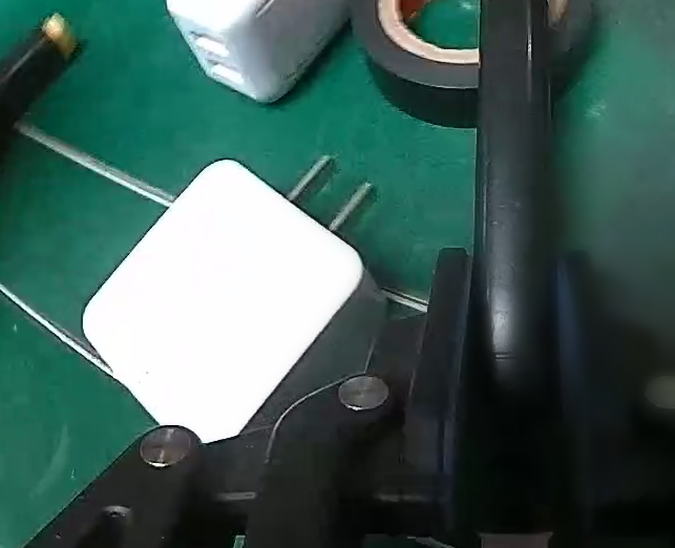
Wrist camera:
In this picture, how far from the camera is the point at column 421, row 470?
0.077 m
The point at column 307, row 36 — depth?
0.157 m
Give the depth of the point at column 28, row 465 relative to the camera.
0.152 m
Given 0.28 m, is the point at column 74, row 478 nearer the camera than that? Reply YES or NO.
YES
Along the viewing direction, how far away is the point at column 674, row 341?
0.118 m
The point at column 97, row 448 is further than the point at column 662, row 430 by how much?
0.076 m
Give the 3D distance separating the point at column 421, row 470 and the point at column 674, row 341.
0.070 m
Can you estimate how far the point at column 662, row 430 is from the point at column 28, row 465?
0.149 m
